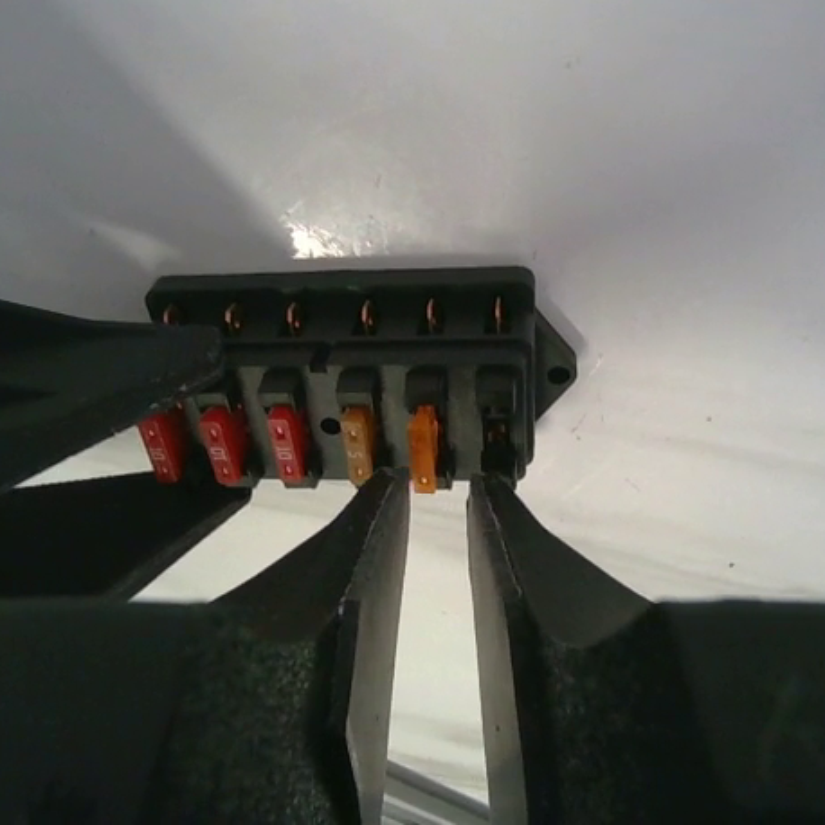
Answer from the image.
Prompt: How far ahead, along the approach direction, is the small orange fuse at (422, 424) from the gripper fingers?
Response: Approx. 1.0 cm.

